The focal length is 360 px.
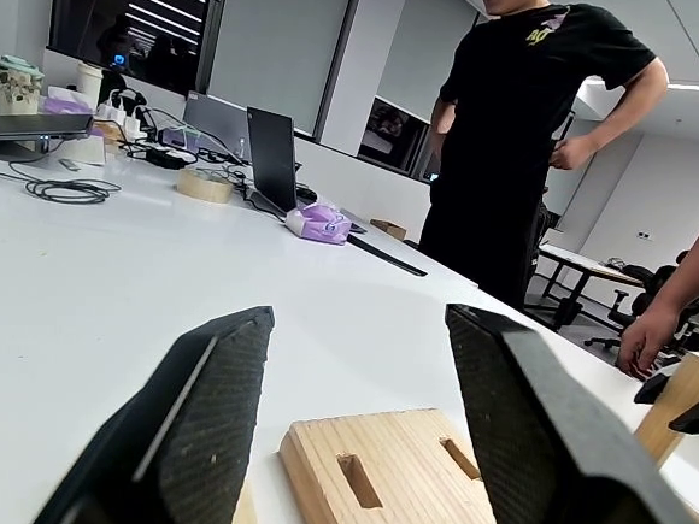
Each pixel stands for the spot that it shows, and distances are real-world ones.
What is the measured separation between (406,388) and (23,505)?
28.5 centimetres

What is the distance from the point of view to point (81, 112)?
1119 mm

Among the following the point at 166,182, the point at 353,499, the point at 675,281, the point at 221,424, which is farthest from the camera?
the point at 166,182

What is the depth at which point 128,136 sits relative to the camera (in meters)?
1.200

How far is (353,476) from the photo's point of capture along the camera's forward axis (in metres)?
0.210

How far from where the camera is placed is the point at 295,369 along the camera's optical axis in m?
0.322

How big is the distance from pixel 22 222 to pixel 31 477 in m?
0.375

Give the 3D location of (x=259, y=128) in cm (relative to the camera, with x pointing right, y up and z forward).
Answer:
(-25.0, 36.9, 105.0)

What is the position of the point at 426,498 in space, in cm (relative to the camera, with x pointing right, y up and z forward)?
(4.4, -13.7, 20.3)

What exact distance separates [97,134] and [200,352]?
931 mm

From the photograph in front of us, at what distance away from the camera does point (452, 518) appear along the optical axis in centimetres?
19.5

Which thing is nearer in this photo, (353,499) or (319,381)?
(353,499)

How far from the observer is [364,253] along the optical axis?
33.79 inches

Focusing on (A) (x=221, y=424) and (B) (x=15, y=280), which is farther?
(B) (x=15, y=280)

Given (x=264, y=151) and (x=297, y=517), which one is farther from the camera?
(x=264, y=151)

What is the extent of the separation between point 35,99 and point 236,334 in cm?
114.8

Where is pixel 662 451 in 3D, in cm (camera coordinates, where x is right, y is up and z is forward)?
(22.7, -13.7, 25.4)

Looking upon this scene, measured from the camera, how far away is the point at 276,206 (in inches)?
40.32

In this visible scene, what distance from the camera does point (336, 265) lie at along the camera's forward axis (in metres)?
0.682

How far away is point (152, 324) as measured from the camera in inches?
12.50

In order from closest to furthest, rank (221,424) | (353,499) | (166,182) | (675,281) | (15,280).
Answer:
(221,424) → (353,499) → (15,280) → (675,281) → (166,182)

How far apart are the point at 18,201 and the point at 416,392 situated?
0.549m

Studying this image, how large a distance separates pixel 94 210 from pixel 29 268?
0.231 metres
